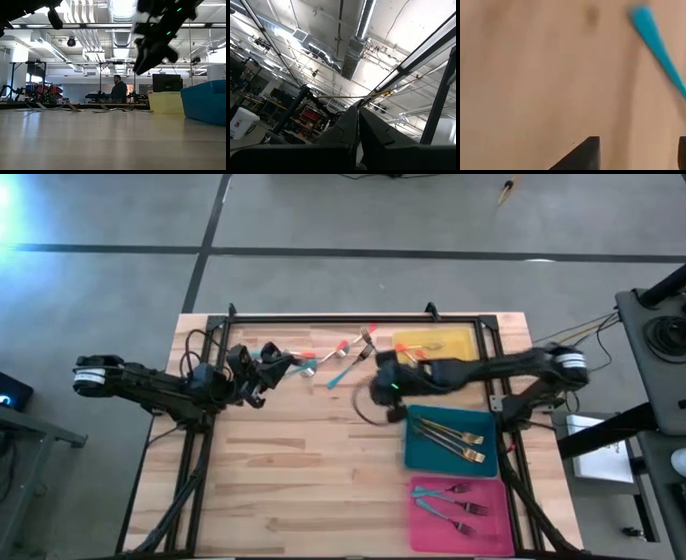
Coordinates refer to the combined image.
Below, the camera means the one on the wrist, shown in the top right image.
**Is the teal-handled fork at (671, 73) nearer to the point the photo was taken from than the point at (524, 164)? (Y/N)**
N.

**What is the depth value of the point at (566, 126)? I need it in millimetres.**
About 222 millimetres from the camera.

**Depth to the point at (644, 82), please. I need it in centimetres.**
25.2 centimetres from the camera.

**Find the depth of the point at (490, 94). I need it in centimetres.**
Looks like 21.0 centimetres.

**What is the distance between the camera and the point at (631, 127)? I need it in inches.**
I'd estimate 9.5 inches.

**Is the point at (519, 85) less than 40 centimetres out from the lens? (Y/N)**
Y.

